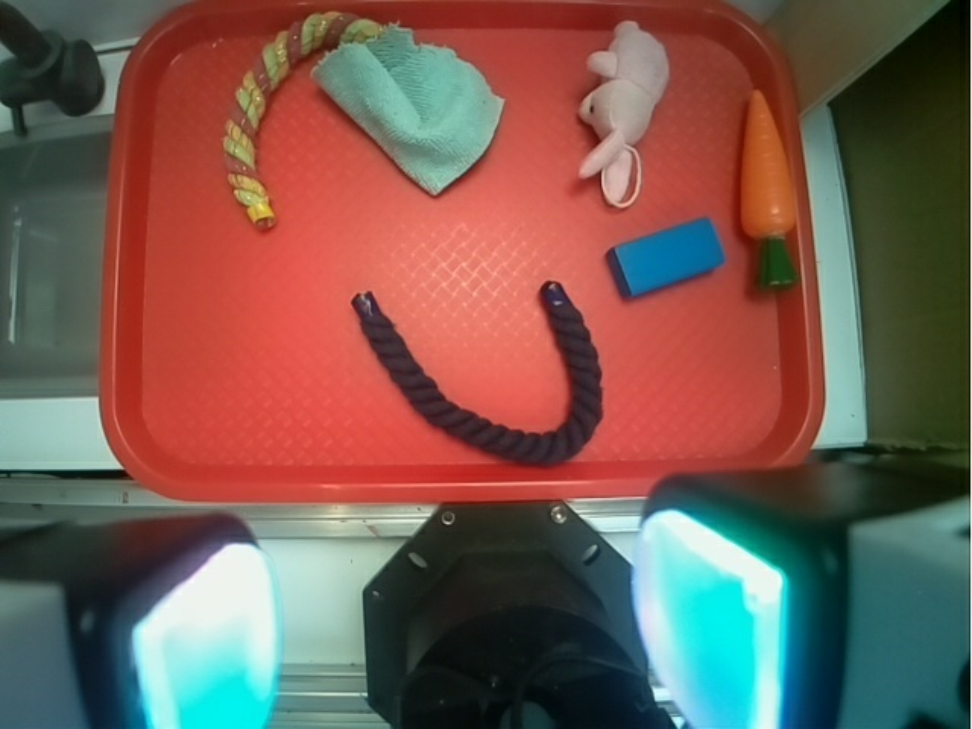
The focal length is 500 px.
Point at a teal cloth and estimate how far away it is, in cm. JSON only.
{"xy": [413, 104], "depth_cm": 27.6}
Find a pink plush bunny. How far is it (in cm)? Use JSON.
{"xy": [623, 99], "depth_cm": 27.2}
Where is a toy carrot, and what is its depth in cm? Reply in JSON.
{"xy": [766, 175], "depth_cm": 28.0}
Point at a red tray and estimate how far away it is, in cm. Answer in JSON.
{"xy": [456, 441], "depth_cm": 28.4}
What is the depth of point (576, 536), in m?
0.266
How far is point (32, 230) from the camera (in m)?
0.291
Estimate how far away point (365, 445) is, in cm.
28.4
